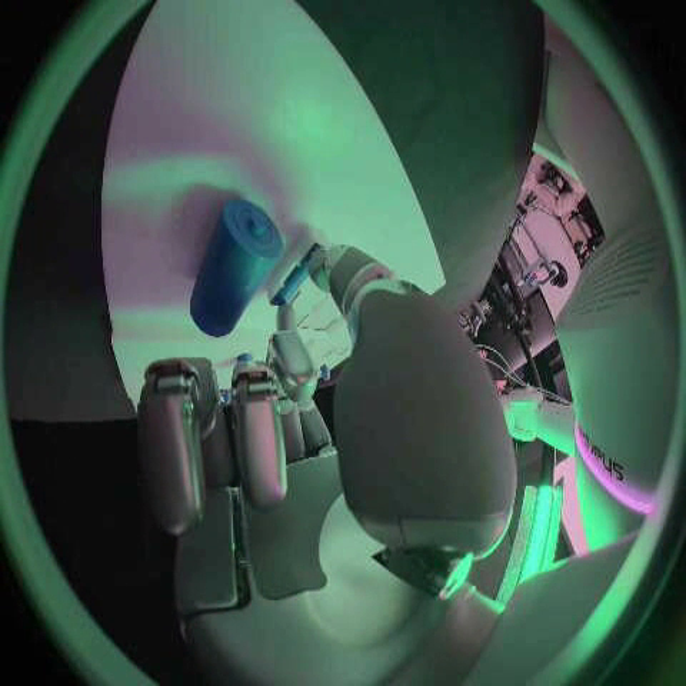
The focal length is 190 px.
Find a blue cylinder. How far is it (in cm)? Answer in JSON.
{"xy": [232, 266], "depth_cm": 7.6}
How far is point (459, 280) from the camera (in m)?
0.33
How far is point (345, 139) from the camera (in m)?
0.08
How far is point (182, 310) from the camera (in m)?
0.11
